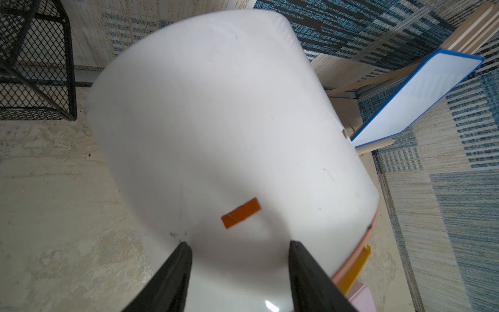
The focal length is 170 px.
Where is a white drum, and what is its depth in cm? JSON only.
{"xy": [215, 122], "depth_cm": 9.9}
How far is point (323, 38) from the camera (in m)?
0.35
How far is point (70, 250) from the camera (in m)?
0.23
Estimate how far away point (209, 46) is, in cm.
10.4
